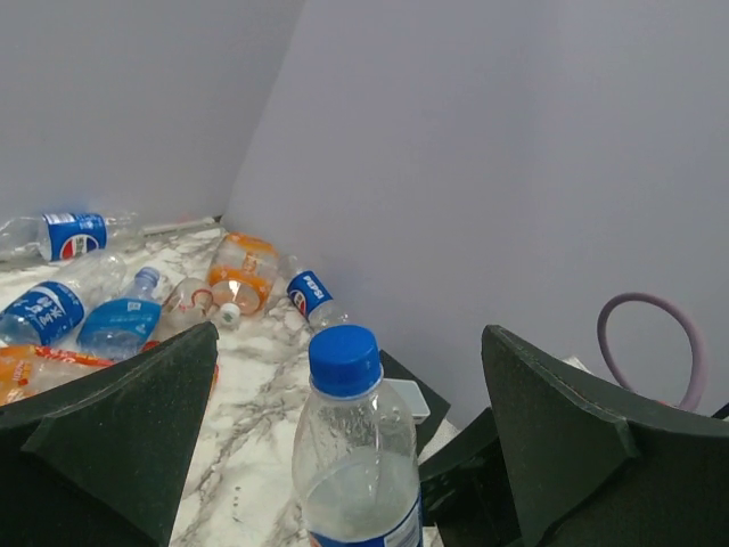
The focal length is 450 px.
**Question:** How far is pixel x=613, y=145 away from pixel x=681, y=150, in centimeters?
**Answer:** Estimated: 7.9 centimeters.

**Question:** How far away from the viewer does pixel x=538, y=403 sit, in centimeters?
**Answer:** Looks like 10.0 centimeters.

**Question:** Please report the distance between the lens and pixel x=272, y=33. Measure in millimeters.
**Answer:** Maybe 758 millimeters.

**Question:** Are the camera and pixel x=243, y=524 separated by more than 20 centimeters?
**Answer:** yes

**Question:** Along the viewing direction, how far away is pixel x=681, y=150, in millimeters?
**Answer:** Around 564 millimeters.

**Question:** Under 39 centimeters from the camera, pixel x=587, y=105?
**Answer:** no

